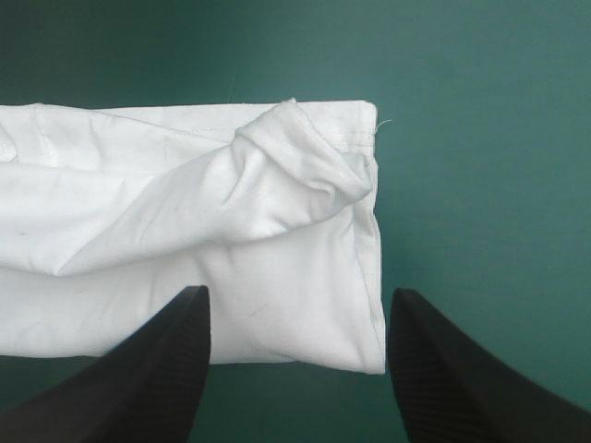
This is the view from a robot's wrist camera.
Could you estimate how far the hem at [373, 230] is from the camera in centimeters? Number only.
22.4
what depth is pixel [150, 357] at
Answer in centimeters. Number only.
8.3
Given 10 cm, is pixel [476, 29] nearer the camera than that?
Nope
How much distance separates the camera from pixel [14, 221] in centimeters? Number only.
26.9
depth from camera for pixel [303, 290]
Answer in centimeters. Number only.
21.4
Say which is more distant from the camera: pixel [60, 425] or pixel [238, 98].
pixel [238, 98]
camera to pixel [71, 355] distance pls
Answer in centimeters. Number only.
26.3
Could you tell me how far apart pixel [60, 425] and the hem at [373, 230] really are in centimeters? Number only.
17.8
